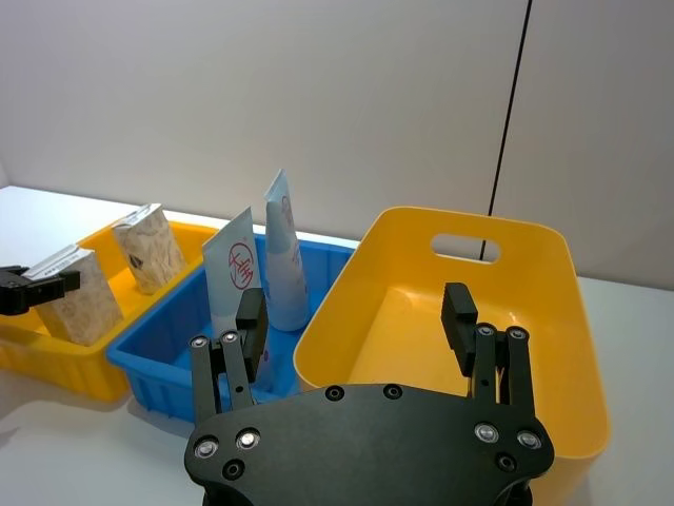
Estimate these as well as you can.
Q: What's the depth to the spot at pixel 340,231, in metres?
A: The camera is 0.692 m from the spot at pixel 340,231.
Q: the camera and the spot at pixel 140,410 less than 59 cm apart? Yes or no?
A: yes
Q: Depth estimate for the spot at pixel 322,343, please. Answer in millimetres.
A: The depth is 334 mm.
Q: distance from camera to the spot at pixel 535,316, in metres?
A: It's 0.457 m away.
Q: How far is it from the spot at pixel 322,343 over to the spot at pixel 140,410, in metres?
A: They're about 0.195 m apart.
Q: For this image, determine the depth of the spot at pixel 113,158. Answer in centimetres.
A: Depth: 75.9 cm.
